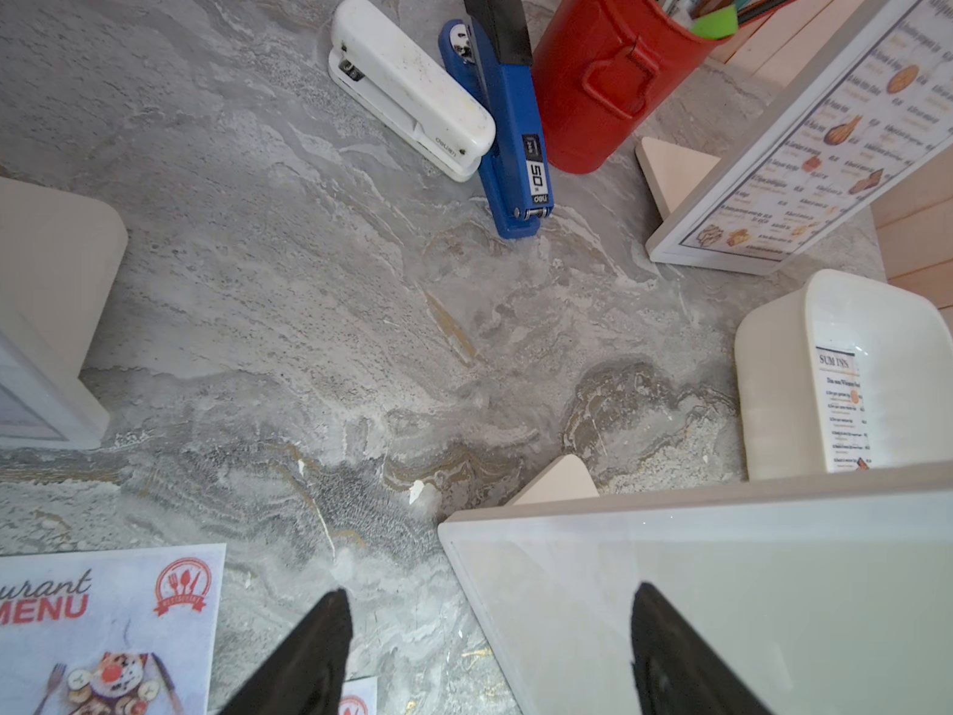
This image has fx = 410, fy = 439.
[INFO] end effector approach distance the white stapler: 21.0 centimeters.
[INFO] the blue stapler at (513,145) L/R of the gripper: Right.
